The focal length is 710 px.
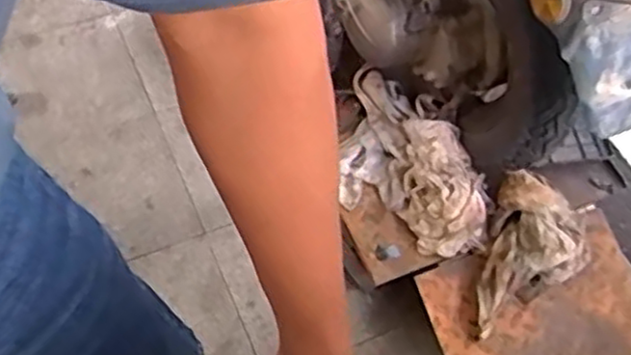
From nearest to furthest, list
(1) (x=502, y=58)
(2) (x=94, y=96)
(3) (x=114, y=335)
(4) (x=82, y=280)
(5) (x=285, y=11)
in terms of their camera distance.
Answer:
(5) (x=285, y=11) → (4) (x=82, y=280) → (3) (x=114, y=335) → (1) (x=502, y=58) → (2) (x=94, y=96)

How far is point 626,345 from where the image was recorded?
118.6 cm

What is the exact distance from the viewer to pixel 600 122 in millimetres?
866

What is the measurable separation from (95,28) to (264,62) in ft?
4.236

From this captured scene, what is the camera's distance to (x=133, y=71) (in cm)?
145.1

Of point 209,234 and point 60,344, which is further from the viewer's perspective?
point 209,234

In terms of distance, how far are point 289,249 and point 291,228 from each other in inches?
0.61

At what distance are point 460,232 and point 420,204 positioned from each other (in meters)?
0.078

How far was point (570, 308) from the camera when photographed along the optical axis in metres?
1.166

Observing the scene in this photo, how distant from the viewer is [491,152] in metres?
1.122

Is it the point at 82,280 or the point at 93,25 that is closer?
the point at 82,280

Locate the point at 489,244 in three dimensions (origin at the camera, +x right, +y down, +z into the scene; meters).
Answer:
(0.279, 0.107, 1.154)

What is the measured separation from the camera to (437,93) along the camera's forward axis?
117.9 cm

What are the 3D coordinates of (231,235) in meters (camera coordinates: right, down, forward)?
(-0.147, 0.102, 1.243)

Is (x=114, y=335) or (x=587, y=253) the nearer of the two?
(x=114, y=335)

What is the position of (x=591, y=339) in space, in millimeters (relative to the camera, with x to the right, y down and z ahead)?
(439, 257, 1154)

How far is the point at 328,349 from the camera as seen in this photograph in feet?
1.394

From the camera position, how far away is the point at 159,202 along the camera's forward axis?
133.0 cm

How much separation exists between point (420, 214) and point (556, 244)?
0.684 ft

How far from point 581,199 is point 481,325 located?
311mm

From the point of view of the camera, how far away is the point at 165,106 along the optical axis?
4.584ft

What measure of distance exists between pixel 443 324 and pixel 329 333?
74.4 cm

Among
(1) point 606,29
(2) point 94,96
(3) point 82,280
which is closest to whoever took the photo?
(3) point 82,280
